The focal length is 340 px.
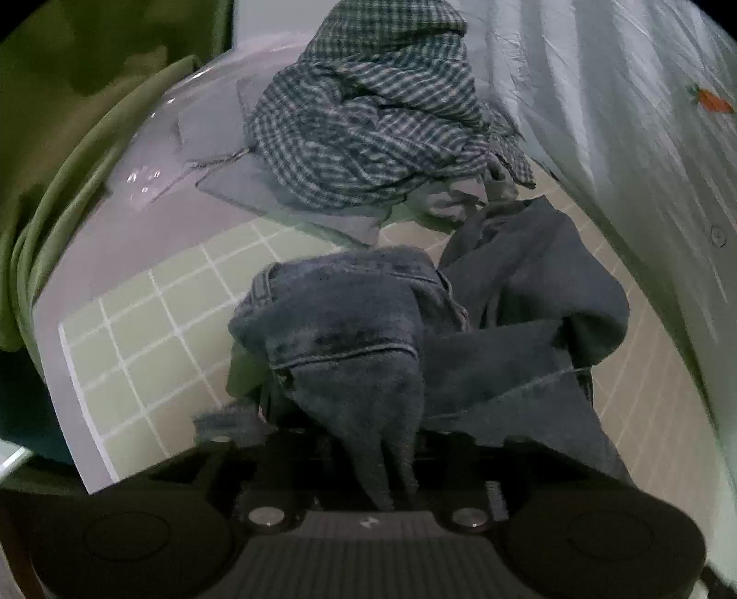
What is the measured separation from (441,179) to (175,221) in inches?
9.65

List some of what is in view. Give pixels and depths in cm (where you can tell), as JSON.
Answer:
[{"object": "checked green sheet", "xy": [152, 331], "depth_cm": 20.3}, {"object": "jeans", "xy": [530, 295]}]

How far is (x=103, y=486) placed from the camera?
14.8 centimetres

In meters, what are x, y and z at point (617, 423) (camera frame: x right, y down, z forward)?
(0.250, 0.094, 0.272)

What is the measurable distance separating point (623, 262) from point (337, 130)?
46.8 centimetres

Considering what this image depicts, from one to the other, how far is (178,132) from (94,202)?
11.7 cm

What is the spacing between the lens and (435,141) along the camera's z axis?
0.269 meters

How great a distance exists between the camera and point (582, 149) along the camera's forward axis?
397mm

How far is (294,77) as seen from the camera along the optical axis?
0.872 feet

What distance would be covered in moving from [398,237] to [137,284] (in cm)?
22.5

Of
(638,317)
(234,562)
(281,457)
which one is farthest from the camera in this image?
(638,317)

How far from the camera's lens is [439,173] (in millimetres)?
284

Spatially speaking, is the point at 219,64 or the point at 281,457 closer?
the point at 281,457

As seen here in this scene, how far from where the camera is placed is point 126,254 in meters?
0.222

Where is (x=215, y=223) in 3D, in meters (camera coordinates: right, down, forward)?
(-0.130, -0.090, 0.258)

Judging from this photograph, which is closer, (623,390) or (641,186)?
(623,390)

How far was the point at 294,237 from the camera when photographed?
27.1 cm

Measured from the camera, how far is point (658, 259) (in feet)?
1.206
